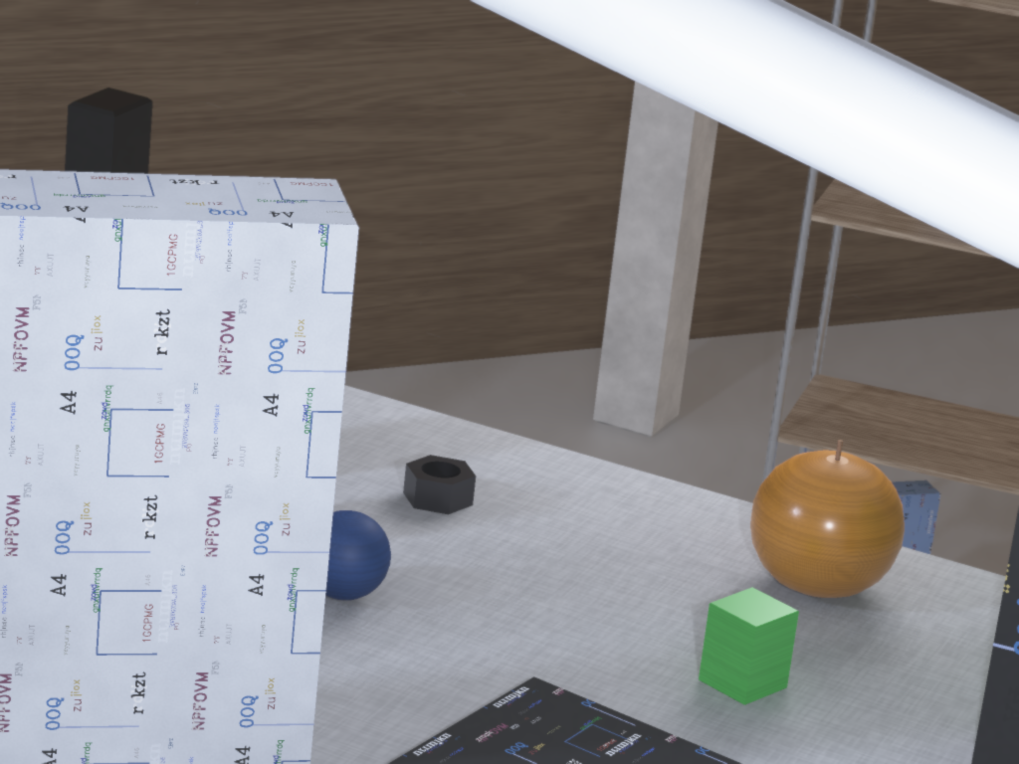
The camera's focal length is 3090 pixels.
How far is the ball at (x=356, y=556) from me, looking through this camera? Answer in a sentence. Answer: The depth of the ball at (x=356, y=556) is 145 cm.
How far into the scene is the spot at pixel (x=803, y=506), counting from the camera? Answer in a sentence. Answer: From where the picture was taken, the spot at pixel (x=803, y=506) is about 149 cm away.
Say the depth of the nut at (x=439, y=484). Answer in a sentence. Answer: Along the camera's viewing axis, the nut at (x=439, y=484) is 157 cm out.
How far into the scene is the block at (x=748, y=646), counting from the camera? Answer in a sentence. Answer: The distance from the camera to the block at (x=748, y=646) is 141 cm.
